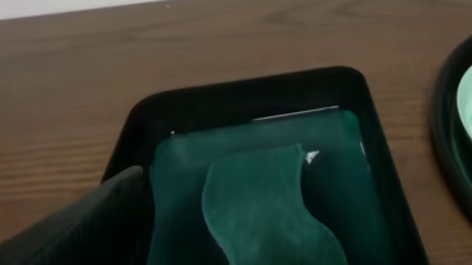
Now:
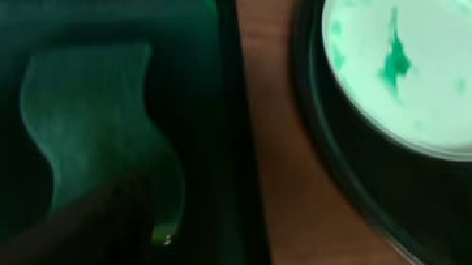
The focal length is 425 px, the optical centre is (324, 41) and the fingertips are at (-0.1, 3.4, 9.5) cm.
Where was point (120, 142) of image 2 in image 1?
[284, 225]
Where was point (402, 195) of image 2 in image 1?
out of view
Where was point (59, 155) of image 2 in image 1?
[234, 247]
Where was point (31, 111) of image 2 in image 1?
[211, 210]
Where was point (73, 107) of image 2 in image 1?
[243, 202]
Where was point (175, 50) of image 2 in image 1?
[326, 164]
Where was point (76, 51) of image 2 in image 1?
[243, 154]
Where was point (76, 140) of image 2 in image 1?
[247, 231]
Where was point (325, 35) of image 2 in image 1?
[466, 126]
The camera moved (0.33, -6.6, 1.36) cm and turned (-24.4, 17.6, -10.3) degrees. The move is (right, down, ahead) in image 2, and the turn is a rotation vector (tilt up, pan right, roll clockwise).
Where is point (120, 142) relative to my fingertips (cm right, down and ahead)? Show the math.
Same point in image 1: (284, 225)
Lens distortion: small
Corrected for the turn = (284, 225) rotated by (24.4, -17.6, 10.3) degrees = (135, 18)
Shift in y = 18 - 142 = -124 px
Pixels from centre = 18 - 41 = -23 px
Depth = (focal length * move down - pixels from centre * move ahead) / shift = (425 * (-6.6) - (-23) * 1.36) / (-124) = (-2805 - (-31.28)) / (-124) = -2773.72 / (-124) = 22.4 cm
Right of the camera = (x - centre x) * depth / focal length = (120 - 324) * 22.4 / 425 = -10.8 cm
Down from the camera = (y - centre y) * depth / focal length = (142 - 41) * 22.4 / 425 = 5.3 cm
From the fingertips = (right, down, depth) - fingertips = (-10.8, 5.3, 22.4) - (-0.1, 3.4, 9.5) = (-10.7, 1.9, 12.9) cm
Between the fingers? no
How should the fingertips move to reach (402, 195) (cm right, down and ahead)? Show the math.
Same point in image 1: out of view, so can't triangulate
Depth by eye: about 27.9 cm
Right of the camera = (x - centre x) * depth / focal length = (402 - 324) * 27.9 / 425 = 5.1 cm
Down from the camera = (y - centre y) * depth / focal length = (195 - 41) * 27.9 / 425 = 10.1 cm
From the fingertips = (right, down, depth) - fingertips = (5.1, 10.1, 27.9) - (-0.1, 3.4, 9.5) = (5.2, 6.7, 18.4) cm
Between the fingers? no
